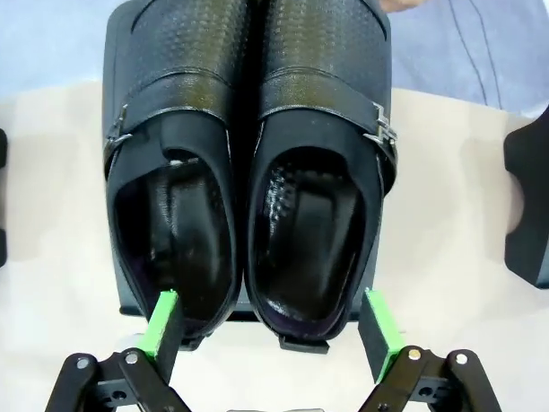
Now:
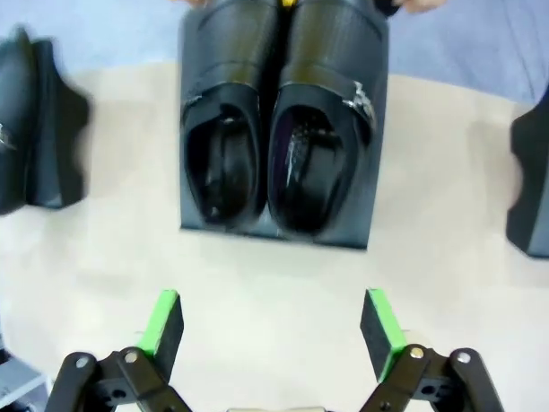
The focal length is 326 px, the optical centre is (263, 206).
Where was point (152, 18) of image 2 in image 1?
[81, 35]
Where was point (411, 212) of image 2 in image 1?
[404, 253]
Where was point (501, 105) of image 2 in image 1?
[493, 117]
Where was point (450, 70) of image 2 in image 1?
[398, 75]
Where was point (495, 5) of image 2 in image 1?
[442, 6]
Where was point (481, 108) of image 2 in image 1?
[472, 122]
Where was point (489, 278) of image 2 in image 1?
[489, 310]
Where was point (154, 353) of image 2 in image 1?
on the gripper
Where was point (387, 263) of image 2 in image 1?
hidden
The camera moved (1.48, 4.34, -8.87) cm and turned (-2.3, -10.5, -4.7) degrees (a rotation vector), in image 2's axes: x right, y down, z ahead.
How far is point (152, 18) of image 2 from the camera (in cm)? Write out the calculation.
Same point in image 1: (81, 35)
Lens distortion: too large to triangulate
Depth by eye ≈ 125.9 cm
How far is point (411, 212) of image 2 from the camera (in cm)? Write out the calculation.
Same point in image 1: (404, 253)
Lens distortion: too large to triangulate
Depth by eye ≈ 37.4 cm
